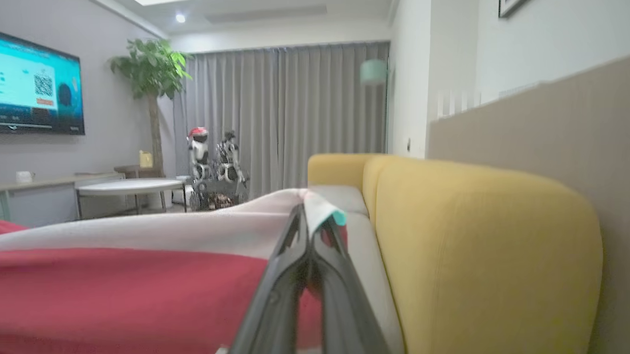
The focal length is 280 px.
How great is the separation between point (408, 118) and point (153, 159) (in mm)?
2823

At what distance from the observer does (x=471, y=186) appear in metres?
0.530

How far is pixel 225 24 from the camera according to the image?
3.862 metres

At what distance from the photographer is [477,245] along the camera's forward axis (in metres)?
0.490

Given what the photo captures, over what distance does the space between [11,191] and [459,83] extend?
297.1 cm

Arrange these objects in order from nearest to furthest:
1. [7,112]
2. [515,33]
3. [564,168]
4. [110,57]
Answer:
[564,168]
[515,33]
[7,112]
[110,57]

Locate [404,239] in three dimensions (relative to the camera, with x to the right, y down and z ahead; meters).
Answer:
(0.232, 0.162, 0.730)

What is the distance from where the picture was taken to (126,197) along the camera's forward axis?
2723 millimetres

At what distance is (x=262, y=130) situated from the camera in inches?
154.86

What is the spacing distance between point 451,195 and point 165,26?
4567 millimetres

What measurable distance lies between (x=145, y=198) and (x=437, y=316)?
340.5 centimetres

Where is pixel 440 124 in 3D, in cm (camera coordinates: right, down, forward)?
(68.1, -28.5, 155.7)

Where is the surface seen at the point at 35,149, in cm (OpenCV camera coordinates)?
(-227.9, -23.2, 217.2)

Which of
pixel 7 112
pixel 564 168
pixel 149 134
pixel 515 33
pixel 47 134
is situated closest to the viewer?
pixel 564 168

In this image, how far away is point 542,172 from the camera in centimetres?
68.9

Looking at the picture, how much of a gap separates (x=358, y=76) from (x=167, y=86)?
7.753 feet

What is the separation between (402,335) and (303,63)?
369.3 cm

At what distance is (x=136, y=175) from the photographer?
2805mm

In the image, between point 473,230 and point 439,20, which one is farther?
point 439,20

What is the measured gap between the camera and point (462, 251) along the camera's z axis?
1.629ft

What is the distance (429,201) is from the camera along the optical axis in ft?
1.961

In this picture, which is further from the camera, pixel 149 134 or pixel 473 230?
pixel 149 134

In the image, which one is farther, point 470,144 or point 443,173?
point 470,144
